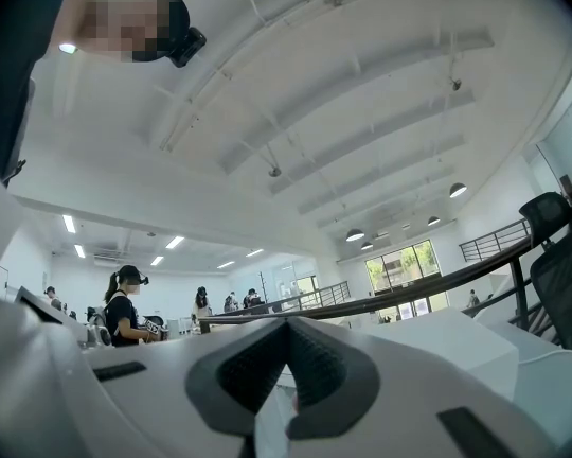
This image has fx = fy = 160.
What depth would a depth sensor at the camera report for pixel x=301, y=276? No need to be exact. 17 ft.
Measure how far pixel x=161, y=182 and pixel x=301, y=276 are from each other. No need to be exact. 15 ft.
How far is pixel x=220, y=217 from where the picture was taken? No need to be exact. 10 ft.
Find the distance between pixel x=220, y=217 and pixel x=192, y=196. No need to be exact. 2 ft.
Distance between pixel x=341, y=233 and pixel x=237, y=121 please
No need to be exact. 18 ft.
Report the depth value at pixel x=237, y=121. No need to be exact. 7 ft.
